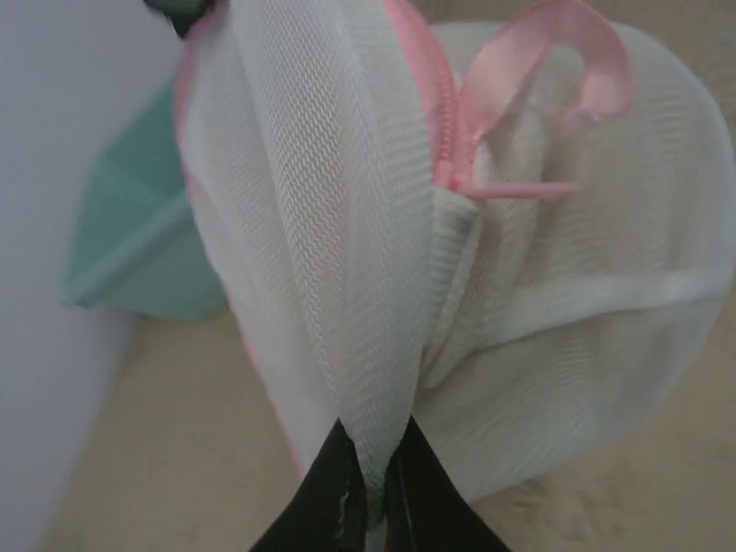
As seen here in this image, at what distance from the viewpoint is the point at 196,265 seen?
0.415 m

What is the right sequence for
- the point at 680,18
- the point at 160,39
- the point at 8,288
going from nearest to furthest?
the point at 680,18 → the point at 8,288 → the point at 160,39

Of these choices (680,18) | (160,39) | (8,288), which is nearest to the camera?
(680,18)

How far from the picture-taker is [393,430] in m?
0.075

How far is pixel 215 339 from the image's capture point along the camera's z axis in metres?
0.494

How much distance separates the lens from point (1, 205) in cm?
49.5

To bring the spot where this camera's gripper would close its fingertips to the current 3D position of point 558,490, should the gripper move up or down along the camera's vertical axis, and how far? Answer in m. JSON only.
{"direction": "down", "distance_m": 0.087}

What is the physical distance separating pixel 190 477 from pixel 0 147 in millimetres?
413

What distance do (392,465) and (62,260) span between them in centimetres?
61.2

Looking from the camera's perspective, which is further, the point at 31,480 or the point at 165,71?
the point at 165,71

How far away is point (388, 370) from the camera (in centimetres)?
7.3

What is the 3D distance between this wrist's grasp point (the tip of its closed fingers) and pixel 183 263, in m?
0.359

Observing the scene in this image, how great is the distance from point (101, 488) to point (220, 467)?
0.211 metres

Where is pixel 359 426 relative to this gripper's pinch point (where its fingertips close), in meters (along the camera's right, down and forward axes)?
(-0.003, -0.009, -0.020)

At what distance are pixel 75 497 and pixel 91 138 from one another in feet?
1.454

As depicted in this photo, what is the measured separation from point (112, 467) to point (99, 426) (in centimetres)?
7.4

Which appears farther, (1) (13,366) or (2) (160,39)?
(2) (160,39)

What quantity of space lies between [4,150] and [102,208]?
0.384ft

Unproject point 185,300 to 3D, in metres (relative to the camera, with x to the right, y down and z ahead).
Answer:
(-0.193, 0.024, 0.470)

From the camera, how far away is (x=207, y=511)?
1.331 ft

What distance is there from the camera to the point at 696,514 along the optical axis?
21.6 centimetres

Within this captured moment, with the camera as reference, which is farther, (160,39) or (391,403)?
(160,39)

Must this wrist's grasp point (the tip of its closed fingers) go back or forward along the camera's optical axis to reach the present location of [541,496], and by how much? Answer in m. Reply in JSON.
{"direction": "forward", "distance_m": 0.162}

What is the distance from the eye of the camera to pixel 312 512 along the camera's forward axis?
5.9cm

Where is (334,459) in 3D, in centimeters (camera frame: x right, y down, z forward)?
(-0.6, 3.0, 7.3)

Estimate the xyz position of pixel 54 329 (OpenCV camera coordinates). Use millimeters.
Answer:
(-389, 64, 549)

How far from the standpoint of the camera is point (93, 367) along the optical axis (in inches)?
23.20
